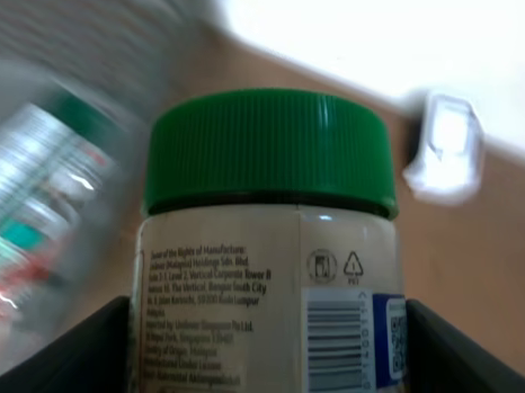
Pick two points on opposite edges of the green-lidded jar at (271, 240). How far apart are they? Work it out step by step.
Physical size ≈ 5.9 cm
Endpoints: (139, 240), (396, 240)
Size in pixels = 396 - 139 = 257 px
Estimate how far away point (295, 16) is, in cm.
51.4
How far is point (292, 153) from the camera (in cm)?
7.5
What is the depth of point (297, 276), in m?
0.069
